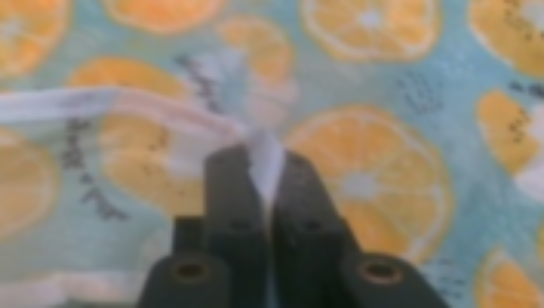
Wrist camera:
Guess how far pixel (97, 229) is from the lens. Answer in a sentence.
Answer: That's 0.13 m.
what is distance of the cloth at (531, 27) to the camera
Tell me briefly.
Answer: About 0.18 m from the camera.
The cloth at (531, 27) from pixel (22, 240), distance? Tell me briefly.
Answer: Looks like 0.18 m.
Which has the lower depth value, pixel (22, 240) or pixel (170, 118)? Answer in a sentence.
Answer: Pixel (22, 240) is the nearer one.
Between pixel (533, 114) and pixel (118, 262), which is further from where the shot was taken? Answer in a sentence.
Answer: That would be pixel (533, 114).
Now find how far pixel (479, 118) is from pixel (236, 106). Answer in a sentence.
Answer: That's roughly 0.08 m.
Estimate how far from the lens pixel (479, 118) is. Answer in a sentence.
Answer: It's 0.17 m away.
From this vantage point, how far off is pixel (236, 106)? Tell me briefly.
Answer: About 0.17 m from the camera.
